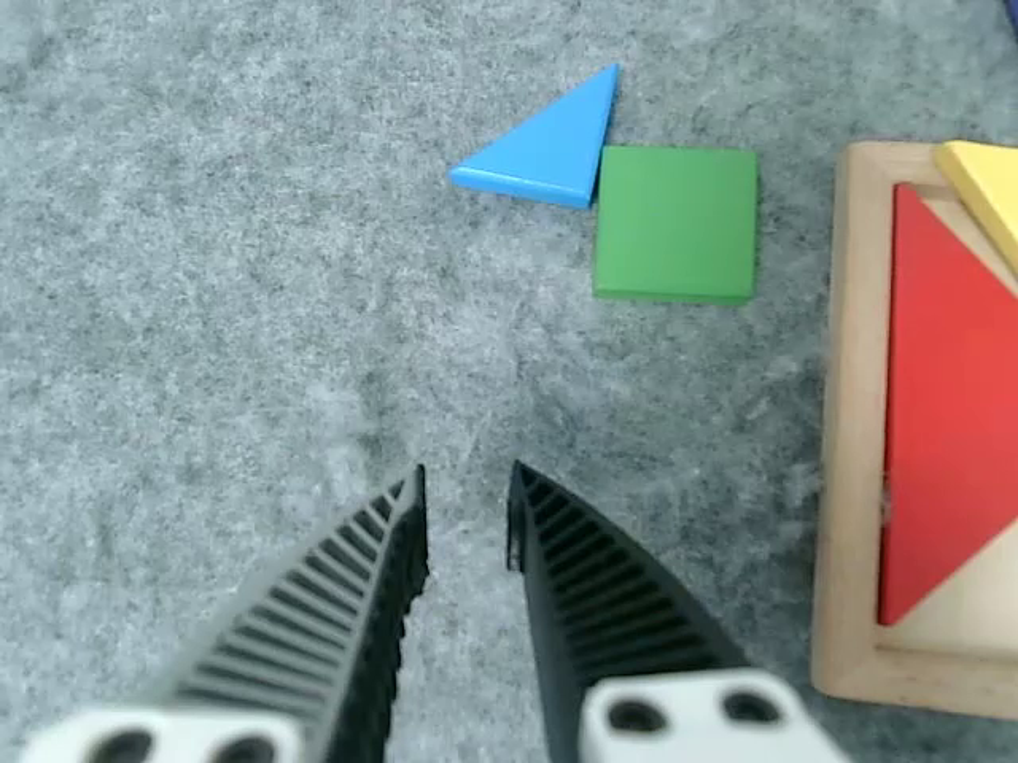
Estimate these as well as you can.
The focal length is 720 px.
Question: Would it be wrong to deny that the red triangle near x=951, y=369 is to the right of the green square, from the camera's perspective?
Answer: Yes

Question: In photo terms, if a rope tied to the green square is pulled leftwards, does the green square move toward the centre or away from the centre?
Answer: Toward the centre

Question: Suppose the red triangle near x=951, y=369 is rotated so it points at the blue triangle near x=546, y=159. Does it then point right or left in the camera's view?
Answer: Left

